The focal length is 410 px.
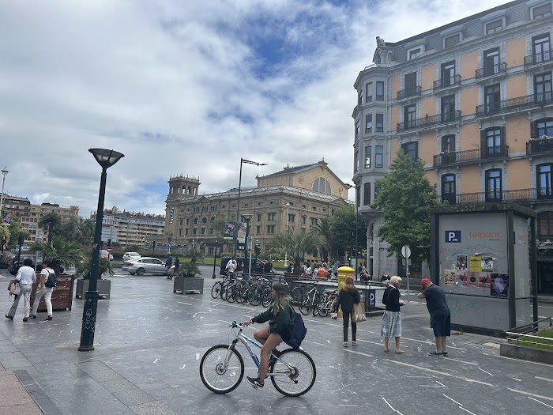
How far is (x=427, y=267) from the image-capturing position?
3484cm

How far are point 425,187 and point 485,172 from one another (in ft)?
24.9

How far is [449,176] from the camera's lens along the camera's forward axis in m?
36.4

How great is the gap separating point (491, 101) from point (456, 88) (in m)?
3.19

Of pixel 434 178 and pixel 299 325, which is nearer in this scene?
pixel 299 325

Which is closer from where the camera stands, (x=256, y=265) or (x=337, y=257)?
(x=256, y=265)

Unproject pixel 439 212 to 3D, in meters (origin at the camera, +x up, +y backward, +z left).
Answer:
(-0.15, -12.98, -5.11)

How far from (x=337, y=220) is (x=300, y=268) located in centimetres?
3312

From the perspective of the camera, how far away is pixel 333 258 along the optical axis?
2655 inches

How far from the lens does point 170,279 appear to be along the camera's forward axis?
31766mm

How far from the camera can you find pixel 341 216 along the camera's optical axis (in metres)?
64.5

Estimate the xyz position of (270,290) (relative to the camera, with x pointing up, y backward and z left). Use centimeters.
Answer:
(-344, -1717, 25)

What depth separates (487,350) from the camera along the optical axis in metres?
9.85

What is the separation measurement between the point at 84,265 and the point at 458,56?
3483 cm

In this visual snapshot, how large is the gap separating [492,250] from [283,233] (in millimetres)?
43834

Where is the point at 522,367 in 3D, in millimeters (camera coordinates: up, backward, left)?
(-3164, -8180, -4854)

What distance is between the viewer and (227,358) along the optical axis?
6.09m

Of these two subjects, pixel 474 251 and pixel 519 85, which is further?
pixel 519 85

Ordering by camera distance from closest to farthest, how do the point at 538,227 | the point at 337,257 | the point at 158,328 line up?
the point at 158,328
the point at 538,227
the point at 337,257

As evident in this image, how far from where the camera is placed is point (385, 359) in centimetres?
867

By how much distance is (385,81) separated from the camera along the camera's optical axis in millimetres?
40781

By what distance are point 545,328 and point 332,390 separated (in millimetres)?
9153

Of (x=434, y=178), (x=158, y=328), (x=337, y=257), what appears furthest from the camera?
(x=337, y=257)
